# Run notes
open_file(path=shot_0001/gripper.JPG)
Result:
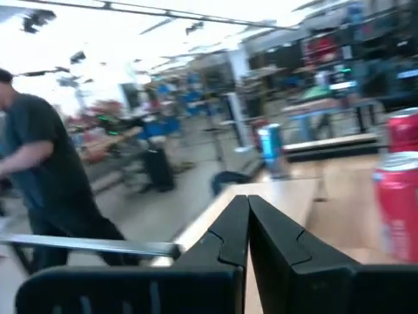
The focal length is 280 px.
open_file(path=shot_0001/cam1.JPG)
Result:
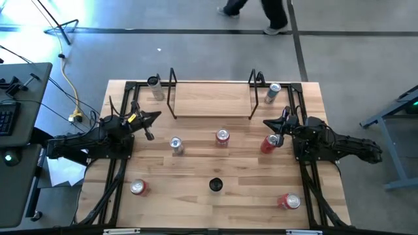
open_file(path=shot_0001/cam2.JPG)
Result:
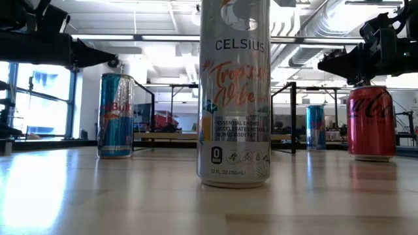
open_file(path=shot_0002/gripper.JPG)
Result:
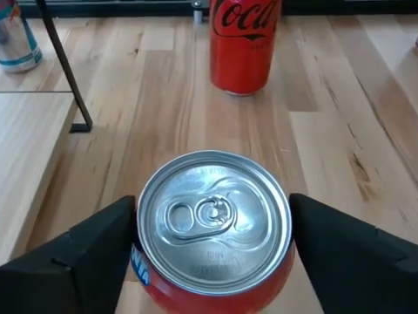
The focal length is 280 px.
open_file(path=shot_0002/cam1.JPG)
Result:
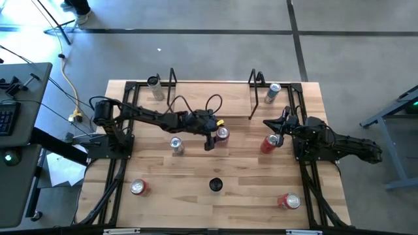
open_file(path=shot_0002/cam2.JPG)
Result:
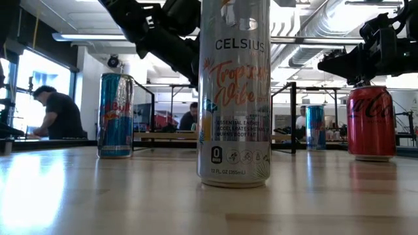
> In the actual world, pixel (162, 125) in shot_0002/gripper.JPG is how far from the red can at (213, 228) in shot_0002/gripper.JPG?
0.21 m
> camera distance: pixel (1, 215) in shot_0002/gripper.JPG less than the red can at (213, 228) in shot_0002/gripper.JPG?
Nope
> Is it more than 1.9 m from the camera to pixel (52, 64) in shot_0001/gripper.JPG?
Yep
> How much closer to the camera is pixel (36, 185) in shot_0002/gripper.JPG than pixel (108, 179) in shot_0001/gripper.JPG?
3.98 m
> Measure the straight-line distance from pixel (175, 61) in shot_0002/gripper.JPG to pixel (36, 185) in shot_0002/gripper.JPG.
0.23 m
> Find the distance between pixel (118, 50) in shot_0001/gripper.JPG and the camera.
4.22 m
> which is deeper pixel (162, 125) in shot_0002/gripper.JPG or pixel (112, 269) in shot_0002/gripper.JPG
Pixel (162, 125) in shot_0002/gripper.JPG
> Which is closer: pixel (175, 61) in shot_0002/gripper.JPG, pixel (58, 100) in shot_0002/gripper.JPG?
Pixel (58, 100) in shot_0002/gripper.JPG
